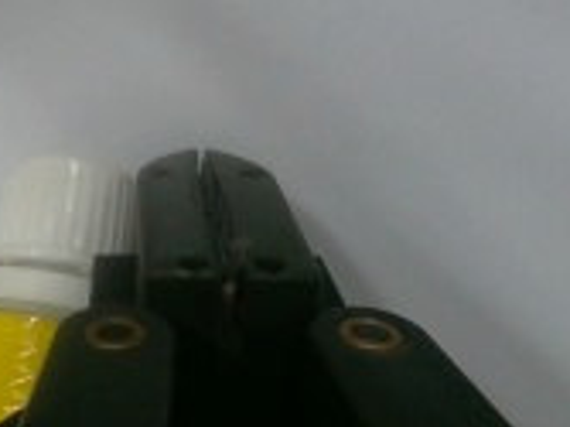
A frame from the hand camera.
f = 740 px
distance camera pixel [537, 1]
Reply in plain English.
Estimated at 5.6 inches.

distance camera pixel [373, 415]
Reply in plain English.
Estimated at 2.5 inches.

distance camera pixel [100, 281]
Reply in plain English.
Estimated at 3.2 inches.

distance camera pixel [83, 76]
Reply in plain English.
Estimated at 4.7 inches.

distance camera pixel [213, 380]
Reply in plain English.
Estimated at 3.0 inches.

